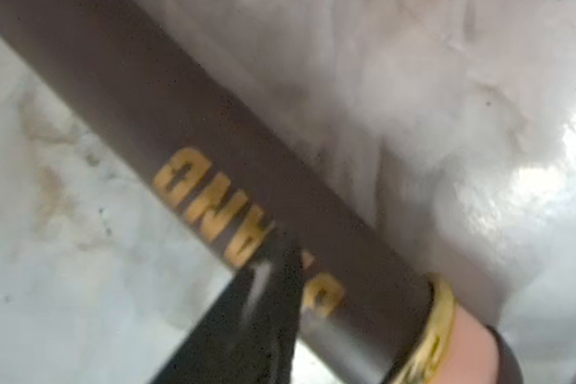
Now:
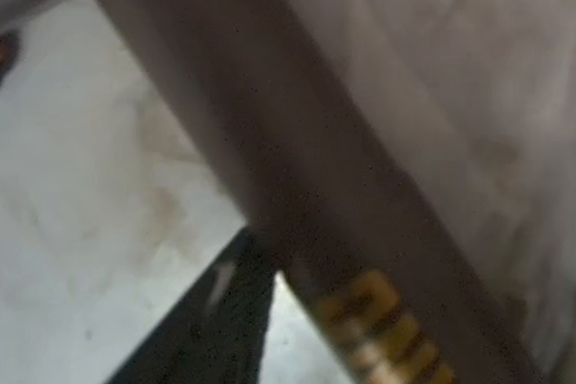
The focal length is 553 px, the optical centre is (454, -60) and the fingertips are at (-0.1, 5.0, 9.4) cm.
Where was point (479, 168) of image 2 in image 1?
[281, 109]
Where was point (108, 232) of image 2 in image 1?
[11, 210]
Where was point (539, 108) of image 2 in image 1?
[315, 55]
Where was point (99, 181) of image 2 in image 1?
out of view
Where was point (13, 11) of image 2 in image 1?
out of view
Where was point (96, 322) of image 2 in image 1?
[12, 287]
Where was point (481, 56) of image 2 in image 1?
[265, 23]
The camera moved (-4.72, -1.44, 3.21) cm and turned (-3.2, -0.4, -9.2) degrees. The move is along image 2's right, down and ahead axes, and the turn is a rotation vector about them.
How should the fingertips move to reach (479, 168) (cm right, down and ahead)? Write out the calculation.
Same point in image 1: (281, 109)
Lens distortion: small
Corrected for the turn = (281, 109) rotated by (3.2, 0.4, 9.2) degrees = (266, 47)
Parallax in x = 266 − 479 = -213 px
Pixels from centre = 266 − 454 = -188 px
Depth = (focal length × move right − pixels from centre × move ahead) ÷ parallax = (553 × (-4.72) − (-188) × 3.21) ÷ (-213) = (-2610.16 − (-603.48)) ÷ (-213) = -2006.68 ÷ (-213) = 9.4 cm
Right of the camera ≈ 0.4 cm
Down from the camera ≈ 3.7 cm
Offset = (right, down, depth) − fingertips = (0.4, 3.7, 9.4) − (-0.1, 5.0, 9.4) = (0.5, -1.3, 0.0) cm
Between the fingers? maybe
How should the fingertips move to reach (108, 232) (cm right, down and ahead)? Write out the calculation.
Same point in image 1: (11, 210)
Lens distortion: small
Corrected for the turn = (11, 210) rotated by (3.2, 0.4, 9.2) degrees = (-7, 100)
Parallax in y = 100 − 232 = -132 px
Pixels from centre = 100 − (-60) = 160 px
Depth = (focal length × move down − pixels from centre × move ahead) ÷ parallax = (553 × (-1.44) − 160 × 3.21) ÷ (-132) = (-796.32 − 513.6) ÷ (-132) = -1309.92 ÷ (-132) = 9.9 cm
Right of the camera ≈ -6.2 cm
Down from the camera ≈ 4.9 cm
Offset = (right, down, depth) − fingertips = (-6.2, 4.9, 9.9) − (-0.1, 5.0, 9.4) = (-6.1, -0.1, 0.5) cm
Between the fingers? no
